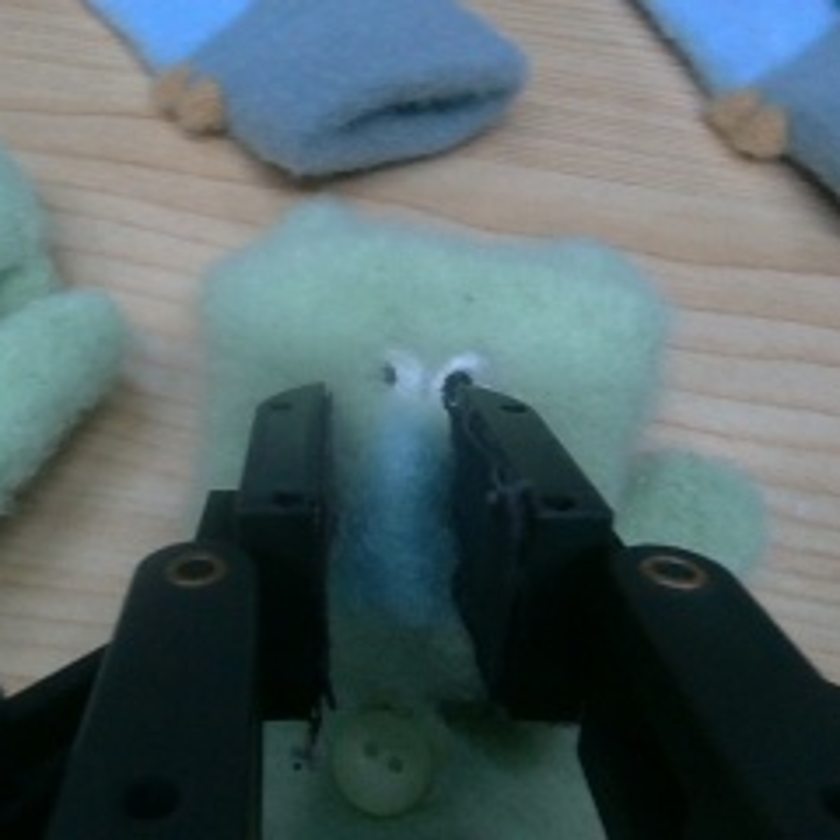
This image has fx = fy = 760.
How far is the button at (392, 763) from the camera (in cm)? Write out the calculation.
Actual span ≈ 1.0 cm
Opposite edges: (334, 763), (432, 763)
Apparent span = 432 - 334 = 98 px
Distance from the camera = focal length · actual span / apparent span = 760 · 1.0 / 98 = 7.8 cm
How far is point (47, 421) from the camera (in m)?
0.11
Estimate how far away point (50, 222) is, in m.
0.15
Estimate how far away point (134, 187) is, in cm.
15.3
